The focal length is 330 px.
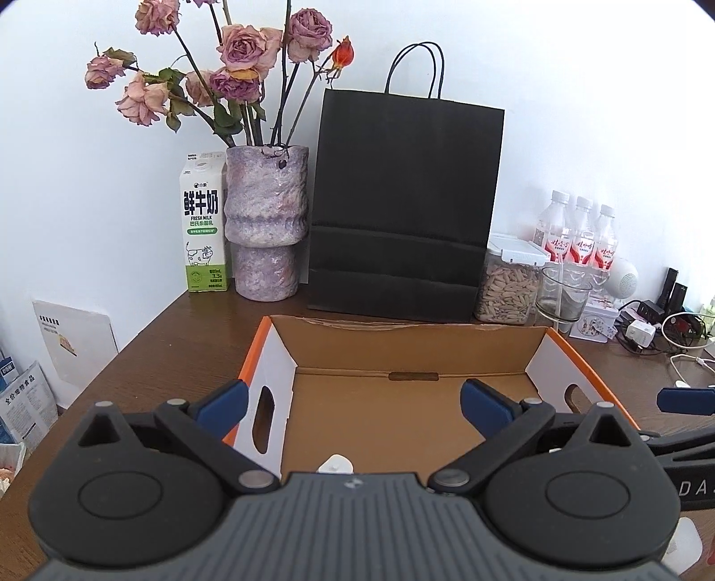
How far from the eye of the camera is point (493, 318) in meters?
0.506

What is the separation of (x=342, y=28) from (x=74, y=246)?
0.796m

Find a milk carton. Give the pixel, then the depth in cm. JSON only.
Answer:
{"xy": [203, 224], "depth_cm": 48.6}

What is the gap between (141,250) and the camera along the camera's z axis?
0.619 metres

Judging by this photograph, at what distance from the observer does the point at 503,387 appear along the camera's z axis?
358mm

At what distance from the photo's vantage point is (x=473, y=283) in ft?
1.552

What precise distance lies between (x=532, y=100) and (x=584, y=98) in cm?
12.3

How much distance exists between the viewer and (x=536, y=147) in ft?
1.584

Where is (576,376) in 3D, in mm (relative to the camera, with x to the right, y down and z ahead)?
(234, 81, 290)

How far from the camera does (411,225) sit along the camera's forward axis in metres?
0.454

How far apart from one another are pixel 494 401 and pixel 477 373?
0.958 ft

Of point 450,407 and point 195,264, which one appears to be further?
point 195,264

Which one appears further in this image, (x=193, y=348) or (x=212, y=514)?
(x=193, y=348)

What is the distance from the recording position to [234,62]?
0.941 ft

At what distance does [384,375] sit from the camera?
368 mm

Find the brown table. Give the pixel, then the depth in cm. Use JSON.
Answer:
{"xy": [179, 340], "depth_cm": 39.9}

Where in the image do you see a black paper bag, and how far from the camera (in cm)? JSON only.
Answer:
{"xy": [402, 201], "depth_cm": 44.3}

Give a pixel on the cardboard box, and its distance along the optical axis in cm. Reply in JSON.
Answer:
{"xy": [416, 342], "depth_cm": 35.3}

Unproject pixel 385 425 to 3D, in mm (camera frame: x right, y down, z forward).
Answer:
(30, 121, 303)

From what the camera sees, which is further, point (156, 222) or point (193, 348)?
point (156, 222)
